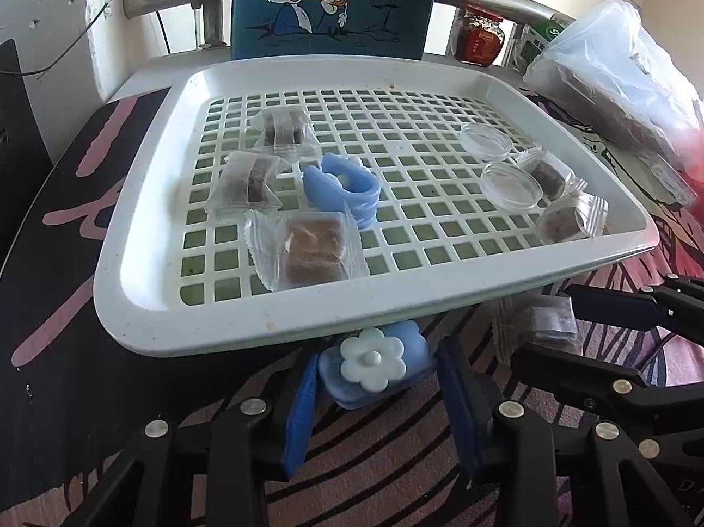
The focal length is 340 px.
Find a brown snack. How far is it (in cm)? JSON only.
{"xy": [312, 252], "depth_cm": 11.9}
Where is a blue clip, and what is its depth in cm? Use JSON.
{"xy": [327, 193], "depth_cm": 14.4}
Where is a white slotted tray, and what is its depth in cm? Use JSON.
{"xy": [176, 286], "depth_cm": 12.0}
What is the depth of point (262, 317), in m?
0.092
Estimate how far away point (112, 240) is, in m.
0.099
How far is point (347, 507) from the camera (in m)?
0.088
